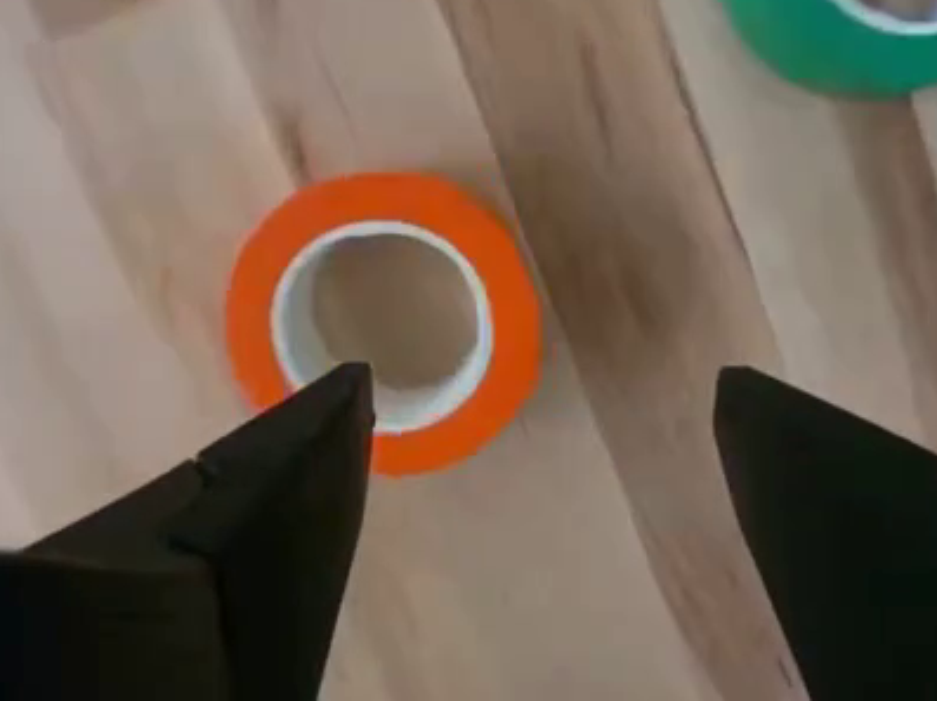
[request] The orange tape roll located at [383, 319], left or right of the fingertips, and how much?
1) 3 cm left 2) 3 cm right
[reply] 1
